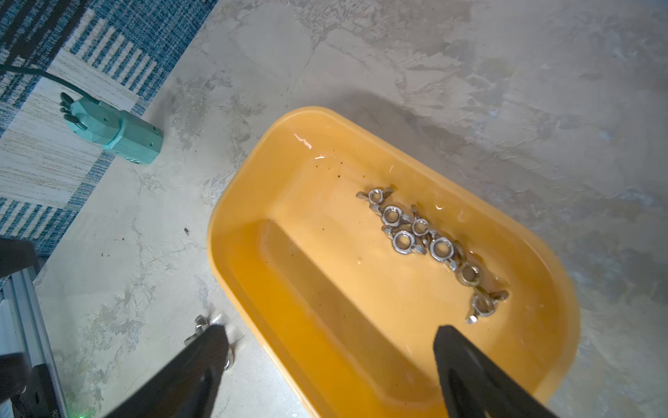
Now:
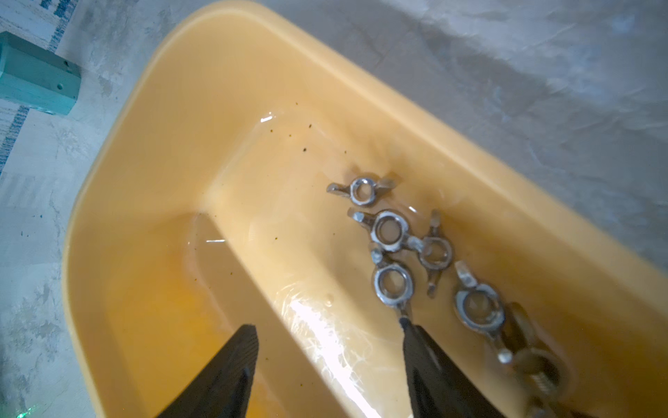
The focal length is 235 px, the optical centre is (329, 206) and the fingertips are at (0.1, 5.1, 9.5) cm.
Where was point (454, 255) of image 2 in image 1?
[428, 225]
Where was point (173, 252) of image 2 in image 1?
[253, 244]
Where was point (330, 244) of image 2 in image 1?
[357, 228]
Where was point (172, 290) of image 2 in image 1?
[256, 267]
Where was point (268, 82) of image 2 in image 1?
[319, 140]
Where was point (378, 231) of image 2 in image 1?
[386, 217]
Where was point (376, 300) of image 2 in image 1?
[393, 253]
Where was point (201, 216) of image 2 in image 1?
[268, 221]
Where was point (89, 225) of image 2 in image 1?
[221, 222]
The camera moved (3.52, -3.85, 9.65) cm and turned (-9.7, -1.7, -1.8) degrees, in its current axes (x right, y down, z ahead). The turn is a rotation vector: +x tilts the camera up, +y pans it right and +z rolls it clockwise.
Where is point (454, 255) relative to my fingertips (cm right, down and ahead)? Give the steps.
Match in image 1: (428, 225)
Lens distortion: small
Corrected for the turn = (428, 225) rotated by (9.7, 1.7, 1.8) degrees = (436, 188)
Shift in y = 188 - 255 = -67 px
Pixels from centre = 188 - 206 = -18 px
Depth = (focal length * move down - pixels from centre * move ahead) / shift = (235 * (-3.85) - (-18) * 9.65) / (-67) = (-904.75 - (-173.7)) / (-67) = -731.05 / (-67) = 10.9 cm
Right of the camera ≈ 5.8 cm
Down from the camera ≈ 2.1 cm
From the fingertips = (right, down, depth) - fingertips = (5.8, 2.1, 10.9) - (0.1, 5.1, 9.5) = (5.7, -3.0, 1.4) cm
Would closing now pinch that exact spot? no
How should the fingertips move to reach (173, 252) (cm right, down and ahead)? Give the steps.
Match in image 1: (253, 244)
Lens distortion: small
Corrected for the turn = (253, 244) rotated by (9.7, 1.7, 1.8) degrees = (261, 201)
Shift in x = 261 - 173 = 88 px
Pixels from centre = 261 - 329 = -68 px
Depth = (focal length * move right - pixels from centre * move ahead) / shift = (235 * 3.52 - (-68) * 9.65) / 88 = (827.2 - (-656.2)) / 88 = 1483.4 / 88 = 16.9 cm
Right of the camera ≈ -11.2 cm
Down from the camera ≈ 3.0 cm
From the fingertips = (right, down, depth) - fingertips = (-11.2, 3.0, 16.9) - (0.1, 5.1, 9.5) = (-11.3, -2.1, 7.4) cm
Would closing now pinch that exact spot? no
